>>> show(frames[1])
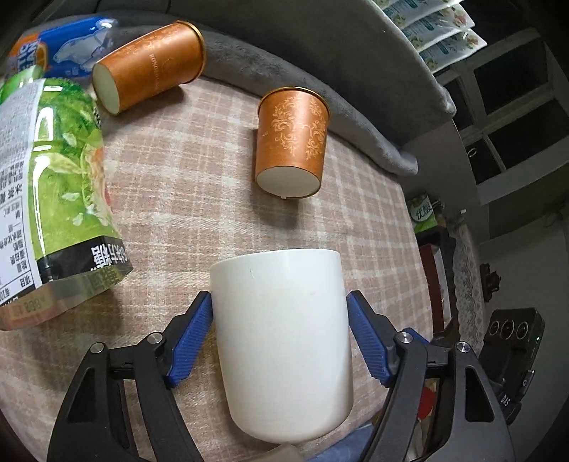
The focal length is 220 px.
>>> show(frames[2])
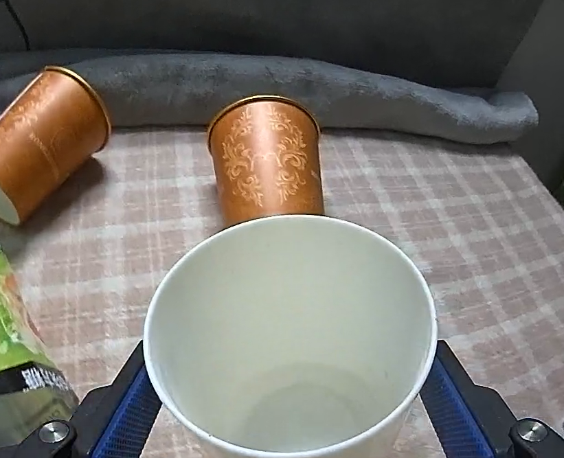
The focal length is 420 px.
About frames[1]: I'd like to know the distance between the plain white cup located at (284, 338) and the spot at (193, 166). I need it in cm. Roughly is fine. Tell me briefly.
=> Best guess: 14 cm.
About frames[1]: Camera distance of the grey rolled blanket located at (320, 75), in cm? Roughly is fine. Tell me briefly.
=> Maybe 25 cm.
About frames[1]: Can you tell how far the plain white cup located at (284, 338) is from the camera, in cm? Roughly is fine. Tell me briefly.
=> 8 cm.
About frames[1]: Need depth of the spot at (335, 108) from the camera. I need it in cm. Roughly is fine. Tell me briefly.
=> I'd say 26 cm.
